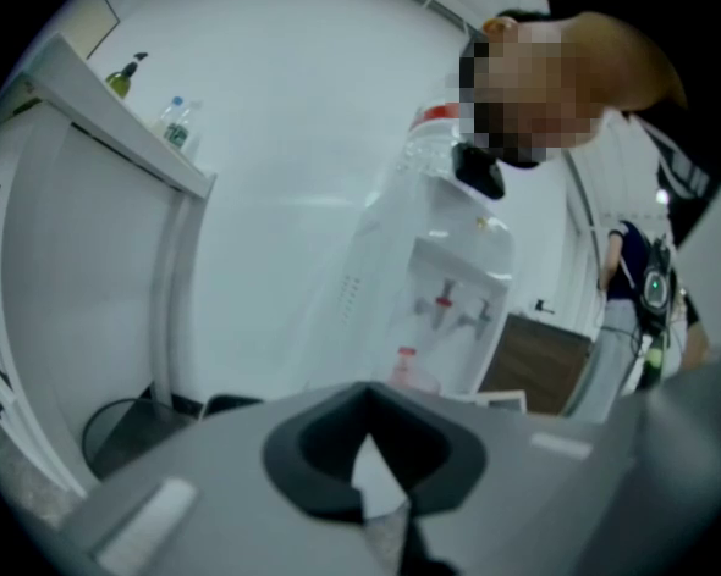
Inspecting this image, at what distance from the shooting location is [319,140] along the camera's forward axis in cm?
46.9

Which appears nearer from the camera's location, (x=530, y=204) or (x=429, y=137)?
(x=429, y=137)

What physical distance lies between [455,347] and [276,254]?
1.575 ft

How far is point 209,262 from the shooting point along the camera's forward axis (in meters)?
0.42

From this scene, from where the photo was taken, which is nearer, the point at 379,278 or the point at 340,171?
the point at 379,278

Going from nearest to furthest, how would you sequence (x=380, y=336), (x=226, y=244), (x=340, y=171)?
(x=380, y=336)
(x=226, y=244)
(x=340, y=171)

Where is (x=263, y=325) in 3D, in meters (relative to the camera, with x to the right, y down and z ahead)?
(-0.272, 0.103, 0.478)

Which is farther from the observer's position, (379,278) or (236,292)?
(236,292)

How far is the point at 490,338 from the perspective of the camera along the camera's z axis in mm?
313

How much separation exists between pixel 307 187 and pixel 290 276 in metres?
0.26

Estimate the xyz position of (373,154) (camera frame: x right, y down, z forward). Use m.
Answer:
(0.038, -0.438, 0.525)

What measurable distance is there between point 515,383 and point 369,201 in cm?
111.8

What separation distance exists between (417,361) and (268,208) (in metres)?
0.51

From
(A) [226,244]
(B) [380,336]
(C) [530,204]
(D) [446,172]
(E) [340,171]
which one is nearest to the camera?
(B) [380,336]

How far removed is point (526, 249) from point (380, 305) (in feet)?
4.03

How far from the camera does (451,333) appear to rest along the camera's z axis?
1.010 feet

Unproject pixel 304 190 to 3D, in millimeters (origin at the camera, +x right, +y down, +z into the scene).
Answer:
(-158, -275, 478)

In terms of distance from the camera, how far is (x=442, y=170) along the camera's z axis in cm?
30.8

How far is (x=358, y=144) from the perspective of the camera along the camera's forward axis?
1.663 ft

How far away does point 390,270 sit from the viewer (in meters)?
0.22

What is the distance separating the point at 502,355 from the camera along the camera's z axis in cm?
83.6

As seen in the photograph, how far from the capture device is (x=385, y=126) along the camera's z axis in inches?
20.67

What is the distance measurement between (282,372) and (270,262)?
0.33 metres
